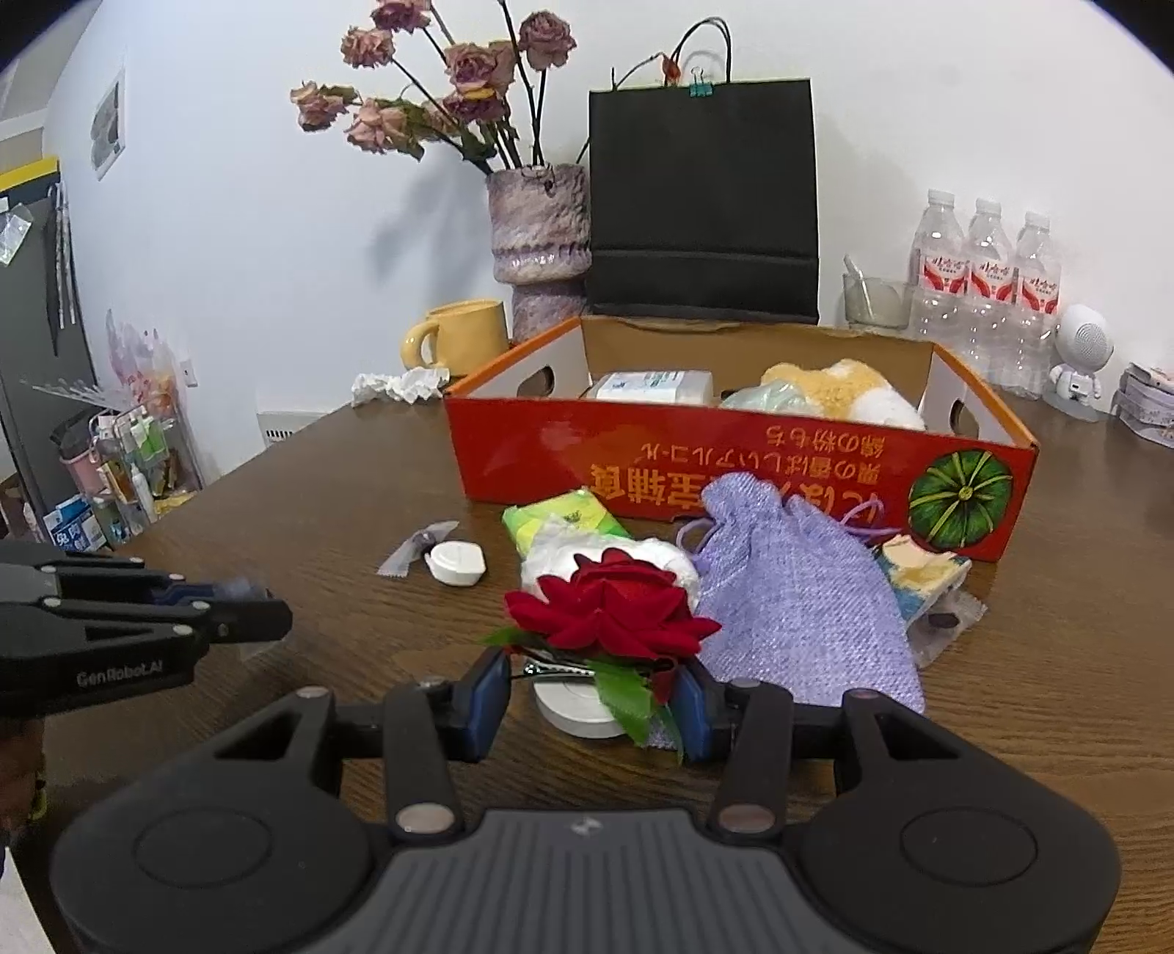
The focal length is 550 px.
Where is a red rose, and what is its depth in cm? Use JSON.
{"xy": [625, 607], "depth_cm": 12.3}
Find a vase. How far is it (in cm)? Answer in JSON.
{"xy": [540, 210], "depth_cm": 56.3}
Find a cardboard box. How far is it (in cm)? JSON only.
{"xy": [952, 485], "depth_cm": 22.9}
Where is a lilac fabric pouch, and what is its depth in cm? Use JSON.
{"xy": [800, 601], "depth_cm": 18.7}
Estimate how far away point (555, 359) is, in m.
0.441
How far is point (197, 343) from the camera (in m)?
1.180
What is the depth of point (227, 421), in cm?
127.8
